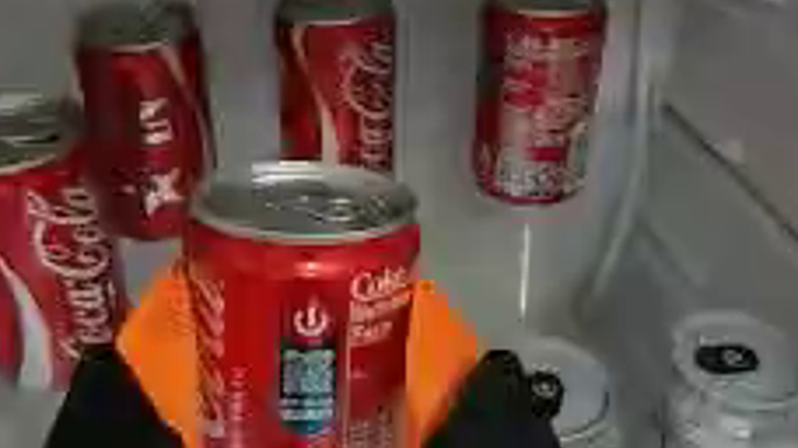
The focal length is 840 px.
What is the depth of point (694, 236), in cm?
46.4
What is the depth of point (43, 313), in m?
0.302
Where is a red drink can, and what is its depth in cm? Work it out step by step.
Position in the image: (540, 26)
Edges: (477, 85), (596, 91)
Span in pixels = √((596 - 477)² + (91 - 85)²) = 119 px
Actual span ≈ 5.4 cm
Depth = focal length × actual span / span in pixels = 840 × 5.4 / 119 = 38.1 cm
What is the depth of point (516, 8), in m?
0.371
